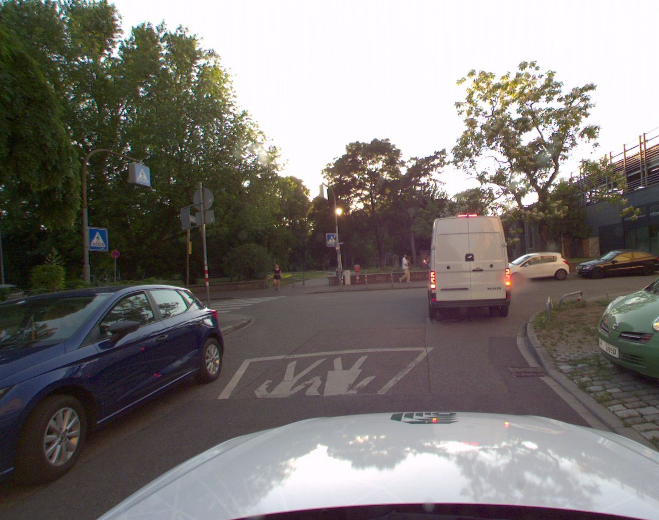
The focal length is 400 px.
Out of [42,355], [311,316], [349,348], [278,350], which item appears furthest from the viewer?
[311,316]

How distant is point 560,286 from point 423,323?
9.61m

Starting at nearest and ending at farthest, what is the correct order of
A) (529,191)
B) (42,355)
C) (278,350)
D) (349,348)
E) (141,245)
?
(42,355) < (349,348) < (278,350) < (529,191) < (141,245)

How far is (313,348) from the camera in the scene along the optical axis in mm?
7696

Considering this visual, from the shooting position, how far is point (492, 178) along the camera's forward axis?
22140mm

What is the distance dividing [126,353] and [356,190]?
3910 centimetres

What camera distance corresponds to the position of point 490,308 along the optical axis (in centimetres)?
1003

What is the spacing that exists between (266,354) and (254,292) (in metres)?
19.8

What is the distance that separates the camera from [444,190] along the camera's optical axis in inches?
2483

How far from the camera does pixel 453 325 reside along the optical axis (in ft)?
29.1

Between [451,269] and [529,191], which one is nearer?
[451,269]

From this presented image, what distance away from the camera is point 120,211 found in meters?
30.5

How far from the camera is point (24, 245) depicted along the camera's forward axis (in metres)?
36.7

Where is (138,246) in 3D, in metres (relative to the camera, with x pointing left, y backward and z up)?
(14.71, -36.49, 1.09)

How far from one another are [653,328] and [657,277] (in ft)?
4.83

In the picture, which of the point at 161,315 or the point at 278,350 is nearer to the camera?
the point at 161,315

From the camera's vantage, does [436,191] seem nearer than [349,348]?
No

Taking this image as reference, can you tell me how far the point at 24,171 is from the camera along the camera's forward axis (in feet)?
26.1

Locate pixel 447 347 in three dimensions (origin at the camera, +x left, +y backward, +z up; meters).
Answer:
(-2.14, -6.92, -1.55)

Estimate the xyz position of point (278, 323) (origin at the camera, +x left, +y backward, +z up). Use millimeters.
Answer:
(1274, -11549, -1730)

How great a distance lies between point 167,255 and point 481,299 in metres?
25.6

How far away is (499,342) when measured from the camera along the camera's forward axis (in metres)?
6.91

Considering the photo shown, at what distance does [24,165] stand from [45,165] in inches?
12.2
